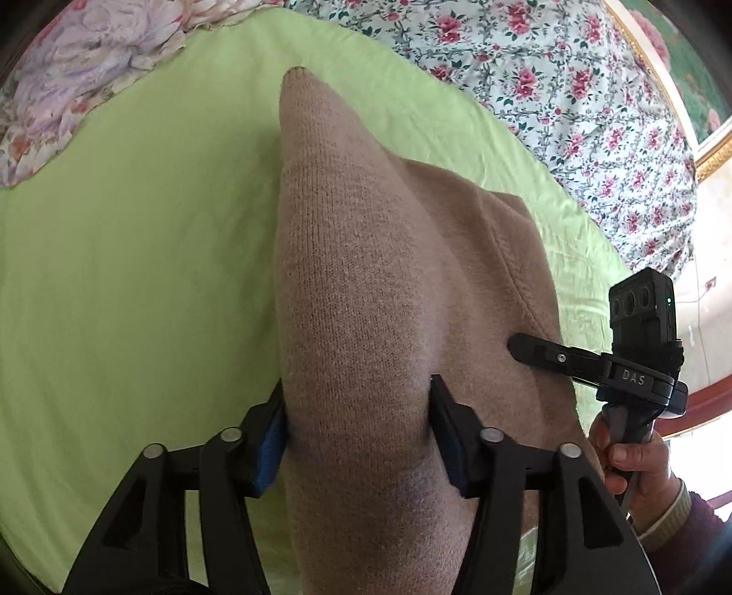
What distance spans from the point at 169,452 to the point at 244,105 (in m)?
0.275

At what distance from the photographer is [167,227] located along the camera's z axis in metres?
0.143

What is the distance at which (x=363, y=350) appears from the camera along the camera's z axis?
0.097 m

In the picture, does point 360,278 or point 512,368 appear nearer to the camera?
point 360,278

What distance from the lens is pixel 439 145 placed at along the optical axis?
0.295m

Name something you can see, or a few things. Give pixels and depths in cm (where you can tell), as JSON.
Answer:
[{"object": "folded beige knit sweater", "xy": [366, 284], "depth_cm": 10.5}, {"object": "rose-print quilt", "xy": [572, 92]}, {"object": "green sheet", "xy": [137, 275], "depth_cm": 12.7}]

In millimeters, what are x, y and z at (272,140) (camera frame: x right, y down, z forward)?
(-74, -139, 199)

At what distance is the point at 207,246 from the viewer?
153mm

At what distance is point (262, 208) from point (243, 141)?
0.072 metres

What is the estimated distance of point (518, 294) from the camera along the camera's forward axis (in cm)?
18.4

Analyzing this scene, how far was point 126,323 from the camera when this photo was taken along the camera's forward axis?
0.117 metres

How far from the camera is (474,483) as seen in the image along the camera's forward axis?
6.2 centimetres

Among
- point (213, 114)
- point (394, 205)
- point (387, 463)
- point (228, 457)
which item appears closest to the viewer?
point (228, 457)

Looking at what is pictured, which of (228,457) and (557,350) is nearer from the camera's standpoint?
(228,457)

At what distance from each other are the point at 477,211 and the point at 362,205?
12.3 centimetres

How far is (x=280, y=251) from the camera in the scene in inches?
4.28

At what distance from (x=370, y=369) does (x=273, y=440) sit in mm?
41

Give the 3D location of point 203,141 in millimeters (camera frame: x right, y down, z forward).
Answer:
(-124, -130, 170)
